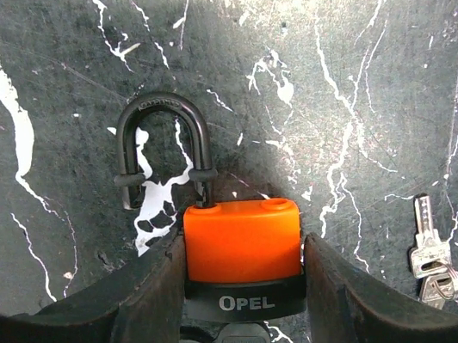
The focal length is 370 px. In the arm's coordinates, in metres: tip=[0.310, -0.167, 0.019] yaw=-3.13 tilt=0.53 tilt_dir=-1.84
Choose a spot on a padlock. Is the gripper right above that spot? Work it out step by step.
Padlock: at (246, 282)
Going straight down, the gripper lands at: (245, 239)
Error right in the picture ≈ -0.002 m
Error up in the picture ≈ -0.007 m
Picture right, in the arm's axes = (cos(yaw), sin(yaw)) = (cos(-3.13), sin(-3.13)) = (-1.000, -0.012)
Picture up, in the arm's axes = (-sin(yaw), cos(yaw)) = (0.012, -1.000)
Move = error right * picture right + error up * picture up = -0.002 * (-1.000, -0.012) + (-0.007) * (0.012, -1.000) = (0.002, 0.007) m
New position = tip + move = (0.310, -0.167) + (0.002, 0.007) = (0.312, -0.160) m
Length of the move = sqrt(0.002^2 + 0.007^2) = 0.007 m
Lined up (within 0.02 m)? 0.007 < 0.02, so yes
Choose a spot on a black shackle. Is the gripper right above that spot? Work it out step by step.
Black shackle: at (150, 103)
Going straight down, the gripper lands at: (245, 239)
Error right in the picture ≈ -0.032 m
Error up in the picture ≈ 0.053 m
Picture right, in the arm's axes = (cos(yaw), sin(yaw)) = (cos(-3.13), sin(-3.13)) = (-1.000, -0.012)
Picture up, in the arm's axes = (-sin(yaw), cos(yaw)) = (0.012, -1.000)
Move = error right * picture right + error up * picture up = -0.032 * (-1.000, -0.012) + 0.053 * (0.012, -1.000) = (0.033, -0.053) m
New position = tip + move = (0.310, -0.167) + (0.033, -0.053) = (0.343, -0.220) m
Length of the move = sqrt(0.033^2 + (-0.053)^2) = 0.062 m
Lined up (within 0.02 m)? 0.062 >= 0.02, so no
